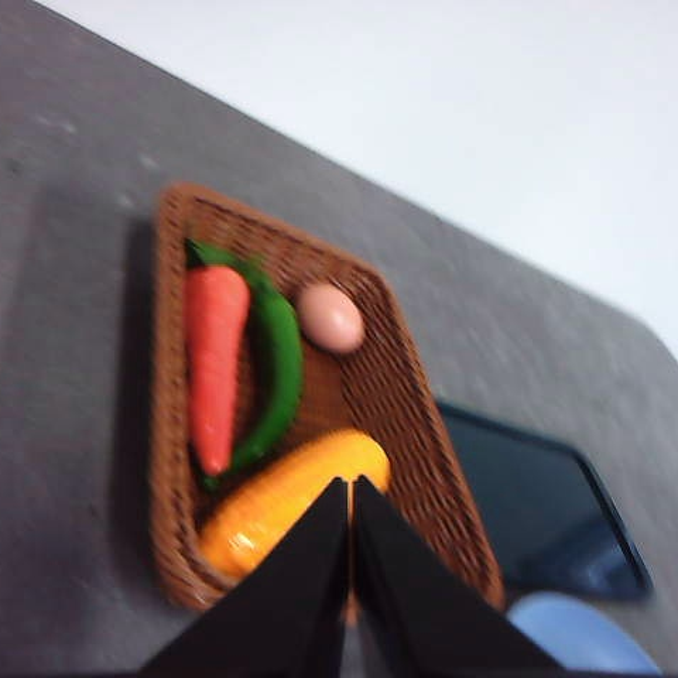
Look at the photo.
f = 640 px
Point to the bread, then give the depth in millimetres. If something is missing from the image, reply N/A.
N/A
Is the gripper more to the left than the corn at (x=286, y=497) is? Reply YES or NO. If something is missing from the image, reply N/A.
NO
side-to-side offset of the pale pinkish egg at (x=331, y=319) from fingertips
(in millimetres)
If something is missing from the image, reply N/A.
16 mm to the left
